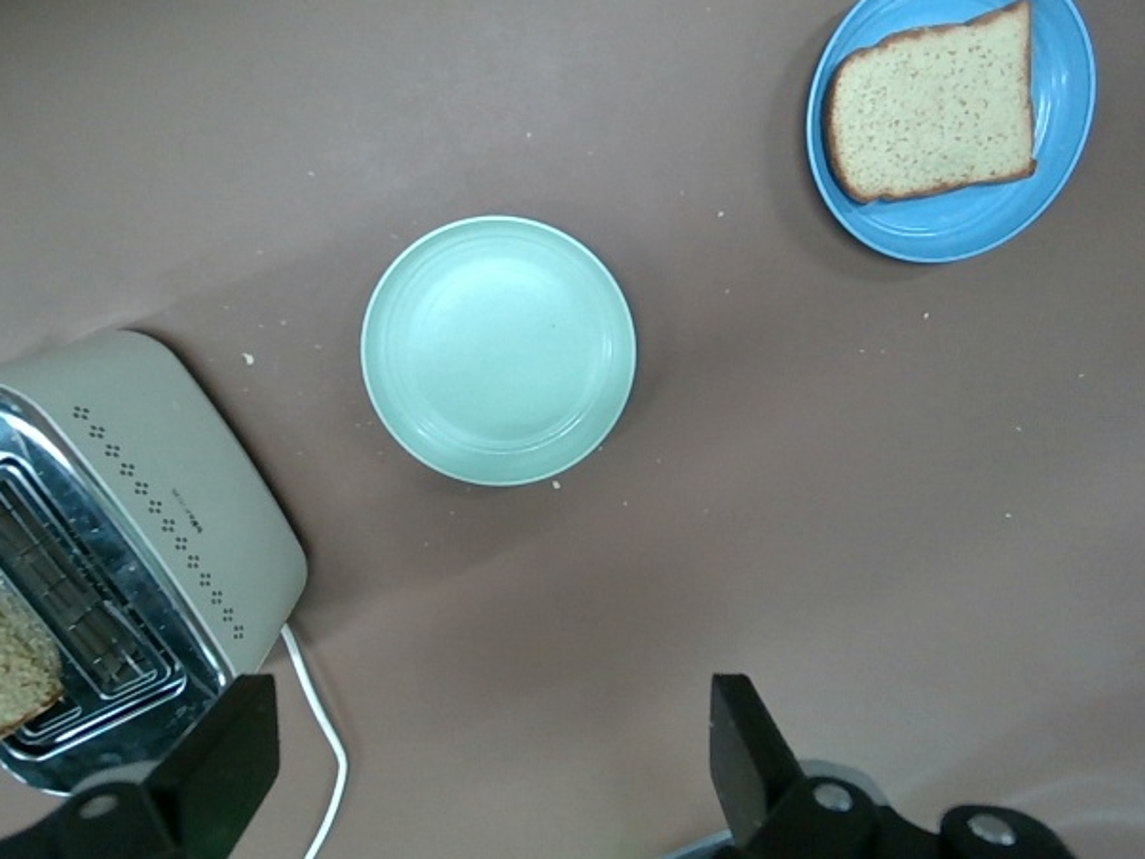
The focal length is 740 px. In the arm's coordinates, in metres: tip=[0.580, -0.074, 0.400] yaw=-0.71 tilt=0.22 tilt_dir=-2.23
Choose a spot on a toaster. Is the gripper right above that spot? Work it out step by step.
Toaster: pixel (92, 483)
Spot straight below the gripper: (521, 333)
Gap right in the picture ~ -0.229 m
Gap up in the picture ~ -0.042 m
Picture right, in the arm's axes = (cos(yaw), sin(yaw)) = (cos(-0.71), sin(-0.71)) = (0.758, -0.652)
Picture up, in the arm's axes = (-sin(yaw), cos(yaw)) = (0.652, 0.758)
Move = gap right * picture right + gap up * picture up = -0.229 * (0.758, -0.652) + (-0.042) * (0.652, 0.758) = (-0.201, 0.117) m
Goal = tip + move = (0.580, -0.074) + (-0.201, 0.117) = (0.379, 0.043) m
Length of the move = sqrt((-0.201)**2 + 0.117**2) = 0.233 m
Lined up (within 0.02 m)? 0.233 >= 0.02, so no
